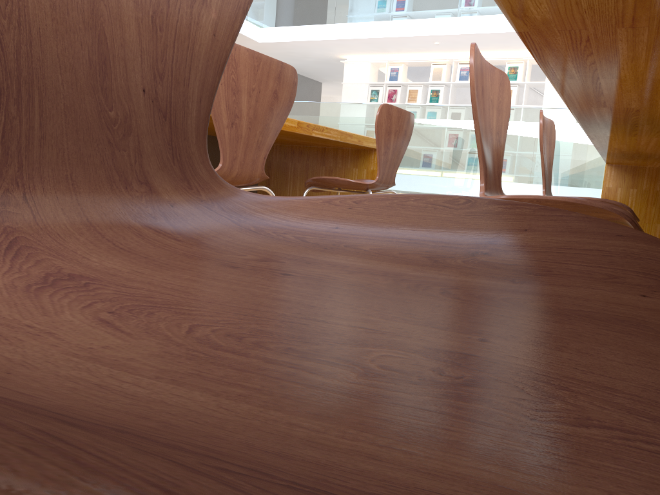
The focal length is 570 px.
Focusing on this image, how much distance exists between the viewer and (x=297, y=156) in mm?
3099

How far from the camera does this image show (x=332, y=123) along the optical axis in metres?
3.10

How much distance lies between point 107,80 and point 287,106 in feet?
4.27

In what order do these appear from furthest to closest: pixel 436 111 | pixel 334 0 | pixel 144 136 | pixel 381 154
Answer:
pixel 334 0
pixel 436 111
pixel 381 154
pixel 144 136

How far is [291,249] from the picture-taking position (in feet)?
1.03

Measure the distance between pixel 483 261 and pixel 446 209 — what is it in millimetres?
84

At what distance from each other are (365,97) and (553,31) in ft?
29.9

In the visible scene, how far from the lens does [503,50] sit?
26.4ft

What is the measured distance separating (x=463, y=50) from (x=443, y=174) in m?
6.06

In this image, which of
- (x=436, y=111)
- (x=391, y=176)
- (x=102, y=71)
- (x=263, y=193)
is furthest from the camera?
(x=263, y=193)

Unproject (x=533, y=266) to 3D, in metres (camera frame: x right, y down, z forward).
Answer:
(0.10, 0.01, 0.29)

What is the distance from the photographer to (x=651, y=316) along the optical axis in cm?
21

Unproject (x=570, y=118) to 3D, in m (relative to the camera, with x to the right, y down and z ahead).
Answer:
(1.11, -0.59, 2.64)

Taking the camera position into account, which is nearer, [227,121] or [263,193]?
[227,121]

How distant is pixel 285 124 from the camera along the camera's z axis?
6.84 feet

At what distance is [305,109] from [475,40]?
5.31m

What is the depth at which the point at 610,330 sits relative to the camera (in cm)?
18

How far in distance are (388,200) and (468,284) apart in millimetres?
158

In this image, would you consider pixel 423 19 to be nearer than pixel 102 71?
No

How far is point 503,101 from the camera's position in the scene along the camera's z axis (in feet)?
4.53

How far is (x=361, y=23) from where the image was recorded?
798 centimetres

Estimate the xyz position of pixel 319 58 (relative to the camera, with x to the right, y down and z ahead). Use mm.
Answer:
(-179, -3181, 9611)
